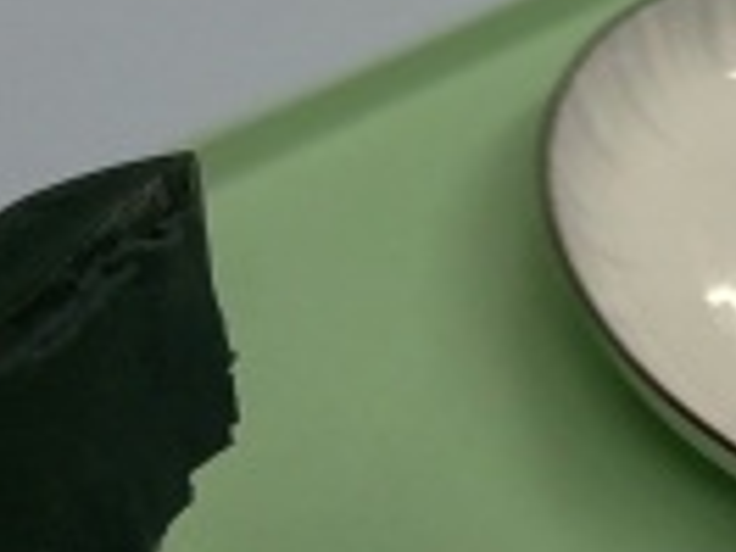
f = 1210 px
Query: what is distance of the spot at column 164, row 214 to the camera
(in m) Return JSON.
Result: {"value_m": 0.084}
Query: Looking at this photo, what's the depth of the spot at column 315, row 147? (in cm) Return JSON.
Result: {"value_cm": 30.5}
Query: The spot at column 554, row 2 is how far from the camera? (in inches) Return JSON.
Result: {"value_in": 13.2}
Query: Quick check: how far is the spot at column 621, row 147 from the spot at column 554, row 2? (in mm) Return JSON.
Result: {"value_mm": 69}
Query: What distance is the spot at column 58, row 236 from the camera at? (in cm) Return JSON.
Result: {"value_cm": 8.0}
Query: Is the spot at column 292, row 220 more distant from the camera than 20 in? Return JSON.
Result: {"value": false}
